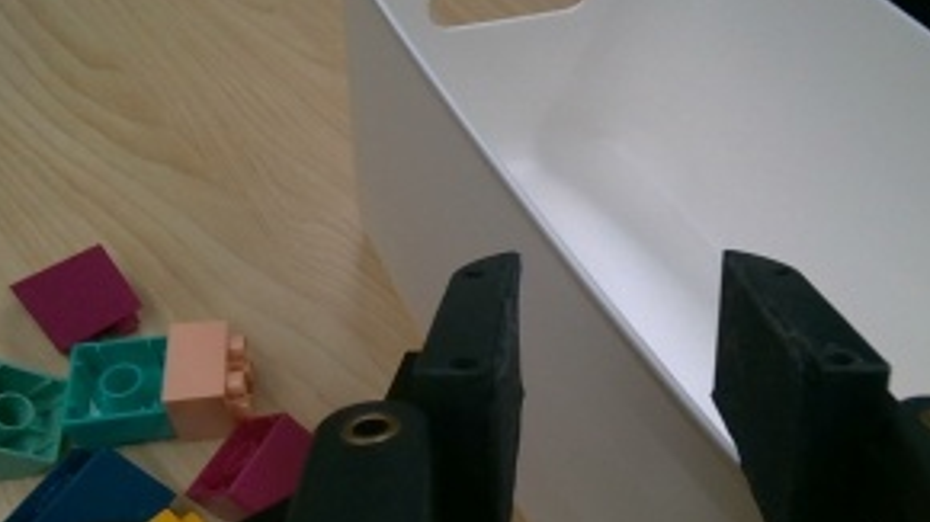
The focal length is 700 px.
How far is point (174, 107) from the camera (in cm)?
35.5
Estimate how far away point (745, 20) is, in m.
0.305
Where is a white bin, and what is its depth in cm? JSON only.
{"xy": [642, 129], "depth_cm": 37.0}
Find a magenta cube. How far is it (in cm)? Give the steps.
Pixel: (81, 299)
Edges: (61, 264), (95, 337)
Span in the image = √((95 − 61)² + (337 − 264)²) = 81 px
Real span ≈ 2.9 cm
Distance = focal length × real span / span in the image = 700 × 2.9 / 81 = 25.1 cm
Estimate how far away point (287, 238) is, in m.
0.317
